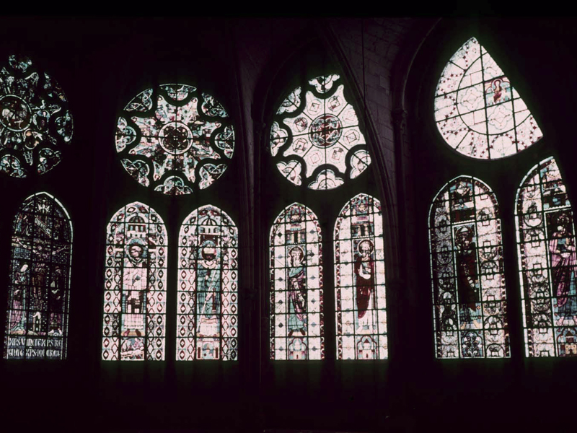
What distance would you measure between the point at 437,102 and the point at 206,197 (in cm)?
522

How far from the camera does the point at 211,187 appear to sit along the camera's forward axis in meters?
14.4

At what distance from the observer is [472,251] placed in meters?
12.6

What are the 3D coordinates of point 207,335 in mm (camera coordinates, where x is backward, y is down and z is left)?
(-13603, 2432, 1653)

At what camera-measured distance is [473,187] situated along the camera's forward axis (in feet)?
42.2

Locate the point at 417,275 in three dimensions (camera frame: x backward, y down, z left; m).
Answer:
(-12.97, 1.14, -2.51)

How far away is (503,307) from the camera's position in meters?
12.0

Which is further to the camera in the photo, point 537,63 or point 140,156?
point 140,156

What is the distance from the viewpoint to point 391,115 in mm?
13496

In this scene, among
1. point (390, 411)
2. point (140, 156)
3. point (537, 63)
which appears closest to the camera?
point (537, 63)

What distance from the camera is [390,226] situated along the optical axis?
42.1 ft

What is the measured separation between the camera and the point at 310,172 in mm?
14489

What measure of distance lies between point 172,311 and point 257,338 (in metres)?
1.90

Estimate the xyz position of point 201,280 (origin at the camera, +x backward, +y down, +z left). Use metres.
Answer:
(-13.90, 1.33, 1.81)

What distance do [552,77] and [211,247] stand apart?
771 cm

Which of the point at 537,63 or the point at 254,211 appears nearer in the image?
the point at 537,63

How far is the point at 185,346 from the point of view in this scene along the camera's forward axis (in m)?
13.5

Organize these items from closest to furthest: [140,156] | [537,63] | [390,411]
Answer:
[537,63] < [390,411] < [140,156]

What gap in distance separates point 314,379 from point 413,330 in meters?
2.28

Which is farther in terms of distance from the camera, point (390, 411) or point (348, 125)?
point (348, 125)

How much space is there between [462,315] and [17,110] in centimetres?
942

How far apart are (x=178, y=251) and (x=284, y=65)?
4.67m

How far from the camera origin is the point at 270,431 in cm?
1251
